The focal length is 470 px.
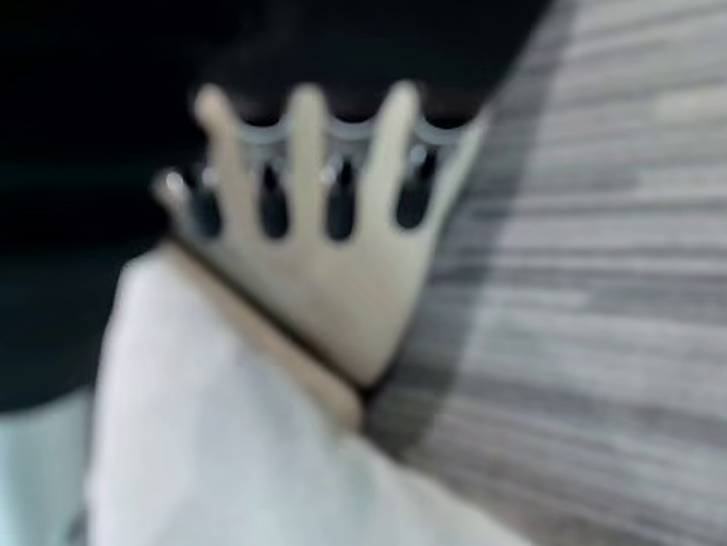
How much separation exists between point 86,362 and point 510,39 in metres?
0.129

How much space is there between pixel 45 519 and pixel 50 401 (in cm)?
5.6

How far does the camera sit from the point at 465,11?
8.2cm

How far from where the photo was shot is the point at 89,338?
0.404 feet

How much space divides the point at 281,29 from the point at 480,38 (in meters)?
0.034

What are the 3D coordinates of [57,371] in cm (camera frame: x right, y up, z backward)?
(-8.4, -2.7, -12.2)

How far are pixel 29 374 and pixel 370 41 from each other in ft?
0.382

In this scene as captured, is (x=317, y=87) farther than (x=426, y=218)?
No

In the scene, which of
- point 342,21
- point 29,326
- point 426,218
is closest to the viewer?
point 342,21

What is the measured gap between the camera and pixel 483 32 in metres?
0.087

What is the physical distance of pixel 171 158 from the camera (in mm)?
102

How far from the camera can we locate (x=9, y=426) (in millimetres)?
122

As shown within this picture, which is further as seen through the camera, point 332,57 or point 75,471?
point 75,471

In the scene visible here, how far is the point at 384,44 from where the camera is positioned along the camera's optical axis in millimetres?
84

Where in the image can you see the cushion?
(296,536)

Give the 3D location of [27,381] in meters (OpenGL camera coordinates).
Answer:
(-0.091, -0.029, -0.118)

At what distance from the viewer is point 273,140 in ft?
0.451

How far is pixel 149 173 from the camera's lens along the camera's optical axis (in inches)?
3.99
